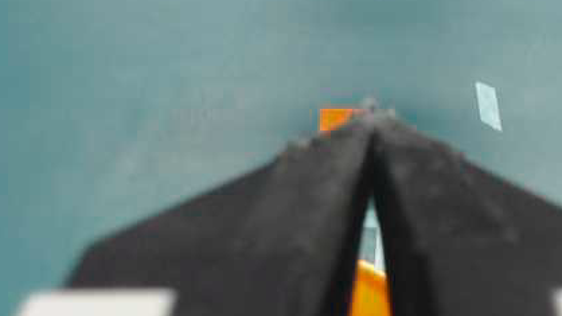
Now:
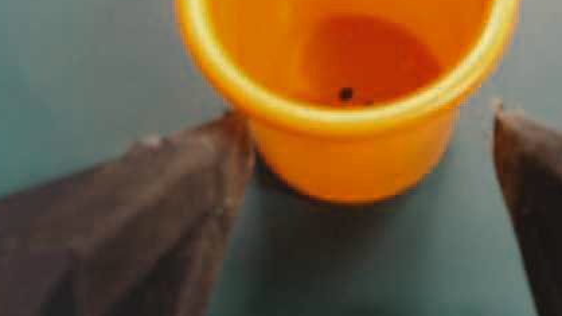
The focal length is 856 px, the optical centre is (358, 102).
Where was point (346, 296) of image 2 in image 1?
out of view
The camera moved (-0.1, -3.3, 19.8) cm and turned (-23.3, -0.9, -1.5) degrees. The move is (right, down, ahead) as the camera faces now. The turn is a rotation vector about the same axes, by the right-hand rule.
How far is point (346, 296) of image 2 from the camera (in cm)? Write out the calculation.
Match in image 1: out of view, so can't triangulate
Estimated depth ≈ 17.7 cm
